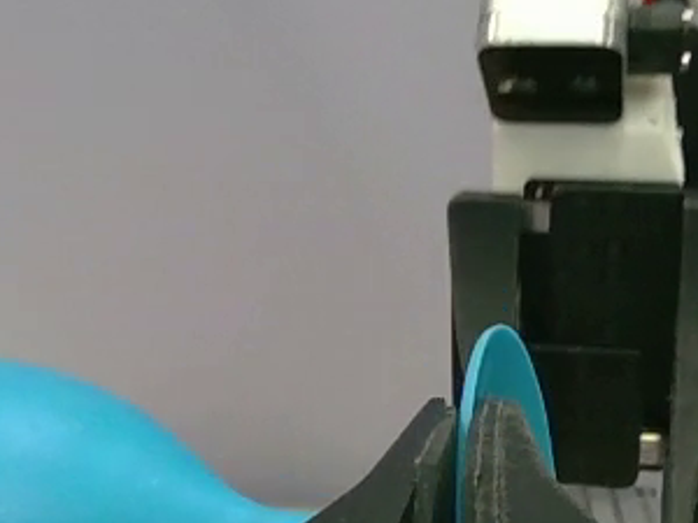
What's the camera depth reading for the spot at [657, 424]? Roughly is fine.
Approx. 11 in
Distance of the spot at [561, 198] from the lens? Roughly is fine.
Approx. 11 in
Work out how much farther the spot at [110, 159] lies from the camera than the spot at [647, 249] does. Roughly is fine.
Approx. 19 in
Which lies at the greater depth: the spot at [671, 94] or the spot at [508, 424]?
The spot at [671, 94]
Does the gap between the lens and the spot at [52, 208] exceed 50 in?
No
